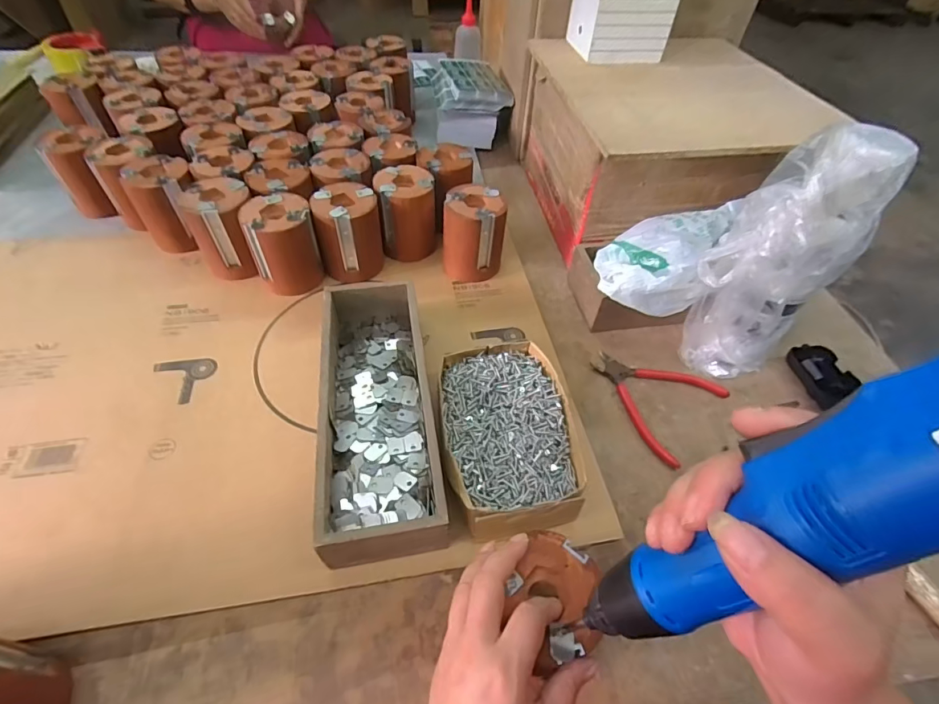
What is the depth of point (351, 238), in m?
0.551
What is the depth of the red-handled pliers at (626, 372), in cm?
51.3
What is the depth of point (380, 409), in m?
0.415
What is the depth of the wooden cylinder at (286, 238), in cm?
56.8
